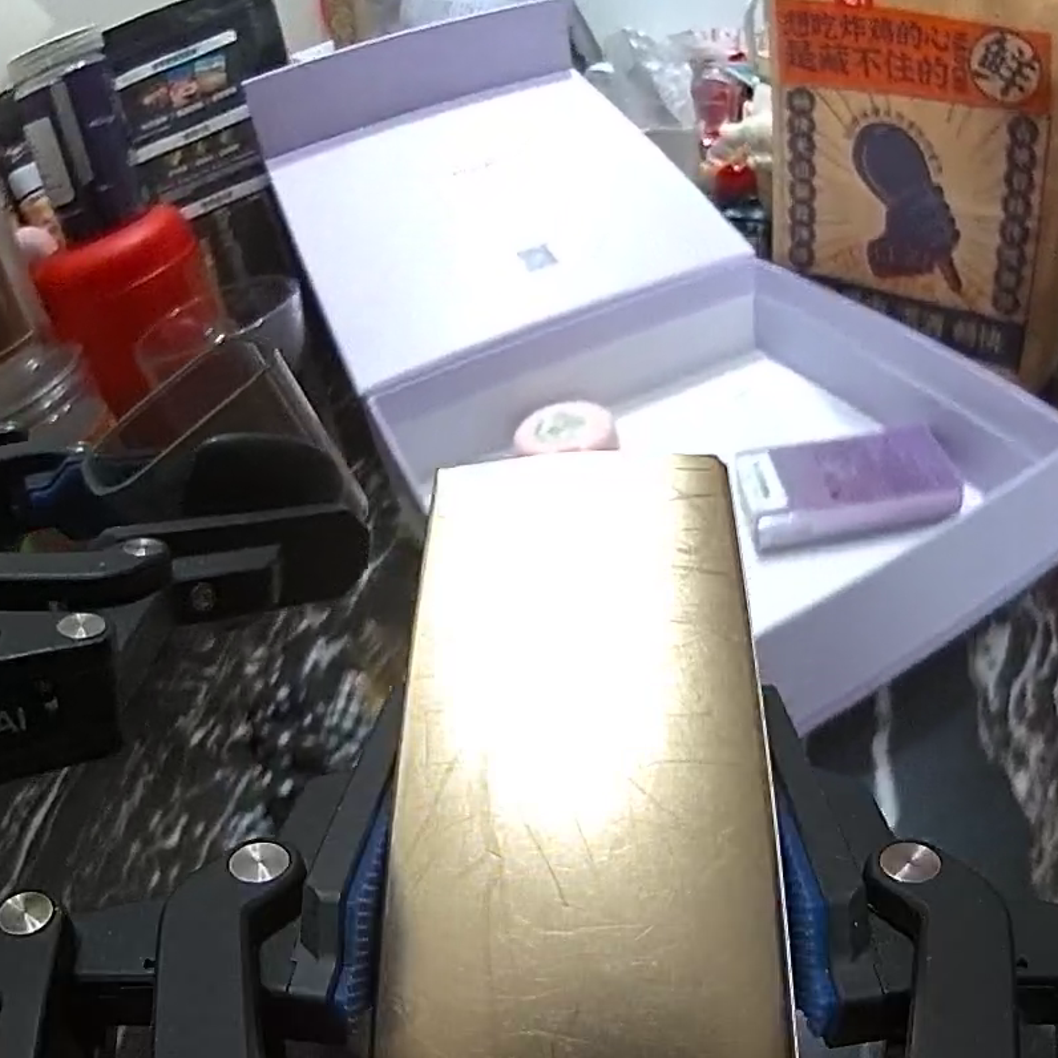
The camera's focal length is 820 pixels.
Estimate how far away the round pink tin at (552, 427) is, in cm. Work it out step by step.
Physical size ≈ 4.8 cm
Opposite edges: (514, 431), (615, 423)
Size in the image = √((615 - 514)² + (431 - 423)²) = 101 px
Distance = focal length × physical size / size in the image = 820 × 4.8 / 101 = 39.0 cm
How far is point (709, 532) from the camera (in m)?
0.111
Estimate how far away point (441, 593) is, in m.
0.108
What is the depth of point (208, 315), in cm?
39.5
